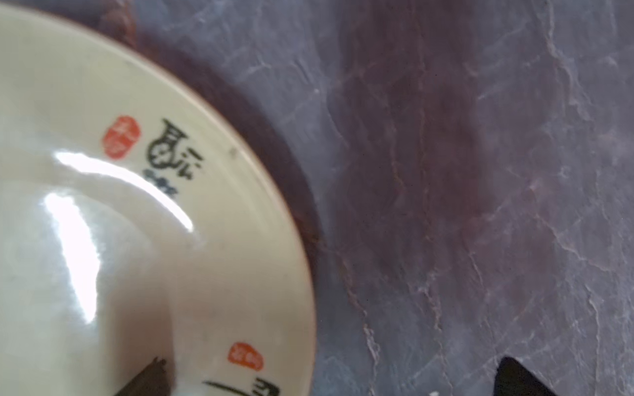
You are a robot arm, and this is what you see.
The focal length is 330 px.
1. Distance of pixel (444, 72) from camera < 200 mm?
Yes.
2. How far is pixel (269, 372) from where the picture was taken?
About 102 mm.
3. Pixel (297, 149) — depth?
About 107 mm.
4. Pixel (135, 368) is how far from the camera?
About 102 mm.
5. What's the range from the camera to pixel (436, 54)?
About 113 mm.
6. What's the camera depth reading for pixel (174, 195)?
About 94 mm.
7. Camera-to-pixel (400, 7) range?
About 108 mm.
